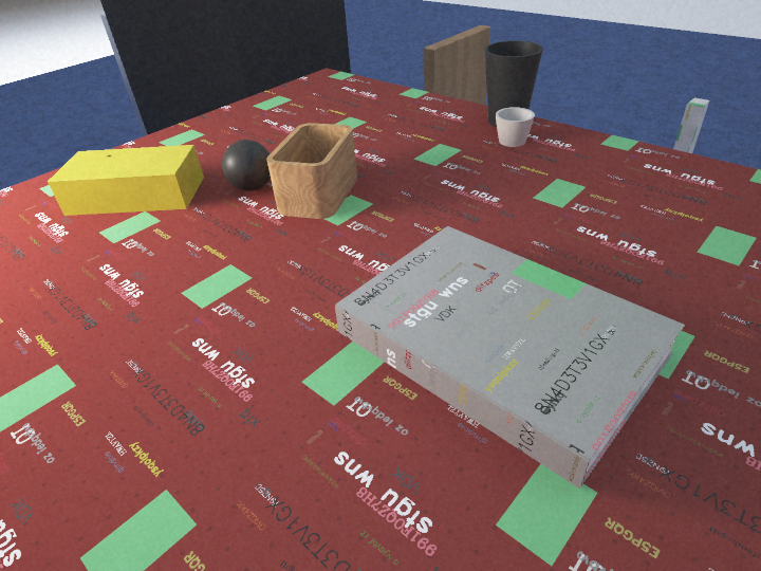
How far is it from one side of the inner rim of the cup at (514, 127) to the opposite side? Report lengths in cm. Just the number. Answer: 4.0
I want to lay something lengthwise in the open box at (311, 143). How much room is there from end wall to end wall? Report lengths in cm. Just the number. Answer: 9.1
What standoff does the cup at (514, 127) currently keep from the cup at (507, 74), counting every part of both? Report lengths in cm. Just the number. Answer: 1.3
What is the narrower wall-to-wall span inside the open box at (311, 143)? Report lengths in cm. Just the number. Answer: 5.5
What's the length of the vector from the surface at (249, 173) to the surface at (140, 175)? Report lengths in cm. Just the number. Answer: 11.6
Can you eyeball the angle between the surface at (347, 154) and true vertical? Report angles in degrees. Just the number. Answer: 0
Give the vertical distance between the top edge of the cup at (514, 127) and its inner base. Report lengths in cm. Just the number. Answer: 3.1
